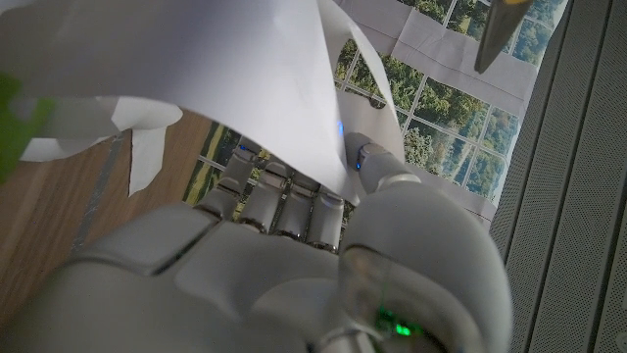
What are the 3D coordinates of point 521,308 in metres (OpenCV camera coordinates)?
(1.033, 0.582, 1.104)

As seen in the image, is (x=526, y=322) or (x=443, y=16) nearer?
(x=443, y=16)

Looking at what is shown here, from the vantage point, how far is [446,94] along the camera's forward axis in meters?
0.608

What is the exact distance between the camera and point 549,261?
1.059 meters

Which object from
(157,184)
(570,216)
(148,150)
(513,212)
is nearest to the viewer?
(148,150)

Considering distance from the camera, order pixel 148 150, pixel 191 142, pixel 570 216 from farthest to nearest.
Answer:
pixel 570 216
pixel 191 142
pixel 148 150

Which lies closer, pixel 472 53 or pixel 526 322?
pixel 472 53

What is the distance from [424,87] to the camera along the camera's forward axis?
609 mm

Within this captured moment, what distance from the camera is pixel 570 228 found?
1021mm

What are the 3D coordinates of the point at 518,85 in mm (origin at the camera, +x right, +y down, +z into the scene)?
(564, -254, 612)

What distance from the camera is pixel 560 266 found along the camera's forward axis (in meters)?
1.017

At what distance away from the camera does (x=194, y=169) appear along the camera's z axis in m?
0.588

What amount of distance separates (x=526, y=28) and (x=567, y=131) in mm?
886

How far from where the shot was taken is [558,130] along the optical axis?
1181mm

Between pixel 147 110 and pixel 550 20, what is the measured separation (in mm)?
1026

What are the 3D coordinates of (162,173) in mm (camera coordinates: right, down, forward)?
(-325, -21, 456)

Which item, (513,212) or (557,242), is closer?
(557,242)

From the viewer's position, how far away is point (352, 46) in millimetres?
610

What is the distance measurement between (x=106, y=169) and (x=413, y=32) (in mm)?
752

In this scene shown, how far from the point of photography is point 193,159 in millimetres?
567

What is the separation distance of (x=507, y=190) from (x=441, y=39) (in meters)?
1.157

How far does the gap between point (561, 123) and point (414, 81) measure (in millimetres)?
1195

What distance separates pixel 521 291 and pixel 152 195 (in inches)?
63.88
